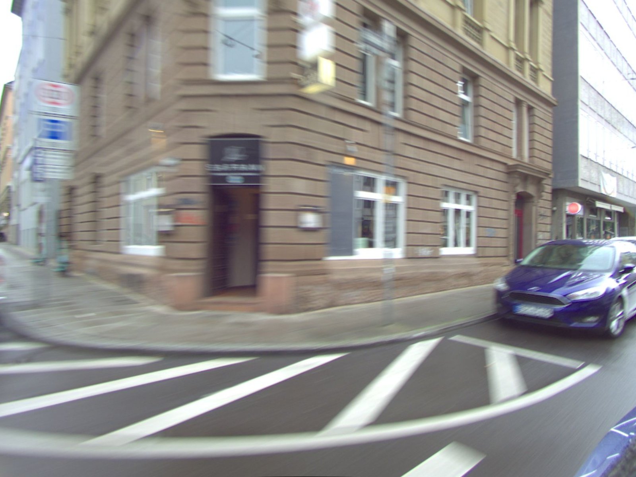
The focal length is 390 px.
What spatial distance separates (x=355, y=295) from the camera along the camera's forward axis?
7897mm

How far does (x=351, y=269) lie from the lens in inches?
310

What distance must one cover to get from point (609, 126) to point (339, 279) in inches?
786

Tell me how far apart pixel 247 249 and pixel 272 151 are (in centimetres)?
265

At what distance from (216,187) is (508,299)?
5.47 metres

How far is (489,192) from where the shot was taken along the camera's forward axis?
12.0m

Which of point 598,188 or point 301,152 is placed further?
point 598,188

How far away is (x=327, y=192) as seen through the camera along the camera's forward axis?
7533 millimetres

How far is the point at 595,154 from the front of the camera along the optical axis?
60.4 feet

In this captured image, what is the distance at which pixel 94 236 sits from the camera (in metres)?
11.9

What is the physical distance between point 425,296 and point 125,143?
7.91 meters

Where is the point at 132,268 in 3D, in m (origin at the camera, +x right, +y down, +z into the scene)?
(-4.15, 0.63, 8.68)

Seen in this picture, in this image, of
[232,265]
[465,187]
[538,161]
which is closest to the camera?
[232,265]

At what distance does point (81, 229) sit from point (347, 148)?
9934 mm

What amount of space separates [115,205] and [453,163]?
8.98 meters

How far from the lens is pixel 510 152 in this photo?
42.4ft

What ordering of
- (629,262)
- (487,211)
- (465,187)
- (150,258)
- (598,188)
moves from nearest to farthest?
(629,262), (150,258), (465,187), (487,211), (598,188)

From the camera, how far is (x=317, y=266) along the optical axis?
727 centimetres

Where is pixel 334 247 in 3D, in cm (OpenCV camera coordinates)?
(32, 18, 773)

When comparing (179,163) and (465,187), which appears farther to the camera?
(465,187)

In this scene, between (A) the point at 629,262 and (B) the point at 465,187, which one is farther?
(B) the point at 465,187

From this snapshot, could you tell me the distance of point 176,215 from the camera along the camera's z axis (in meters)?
7.13

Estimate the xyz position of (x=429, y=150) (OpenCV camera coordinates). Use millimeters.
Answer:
(2758, -2122, 9886)
